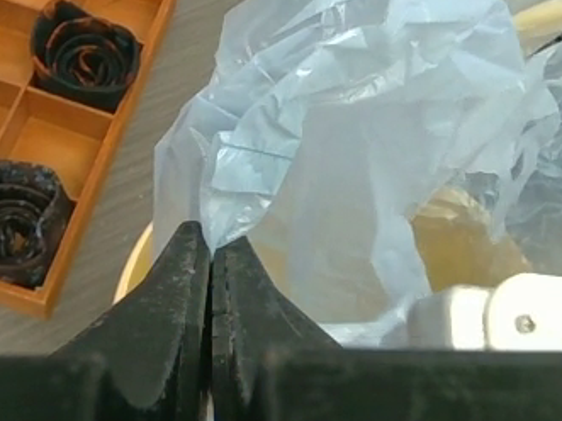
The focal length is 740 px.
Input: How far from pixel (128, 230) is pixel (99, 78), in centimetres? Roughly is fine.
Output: 14
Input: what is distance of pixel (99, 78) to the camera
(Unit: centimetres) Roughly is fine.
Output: 65
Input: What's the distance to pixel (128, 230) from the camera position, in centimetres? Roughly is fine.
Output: 63
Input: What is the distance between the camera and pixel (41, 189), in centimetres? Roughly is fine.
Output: 57
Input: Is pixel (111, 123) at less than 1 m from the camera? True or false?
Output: True
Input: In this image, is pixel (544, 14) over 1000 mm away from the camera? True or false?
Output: False
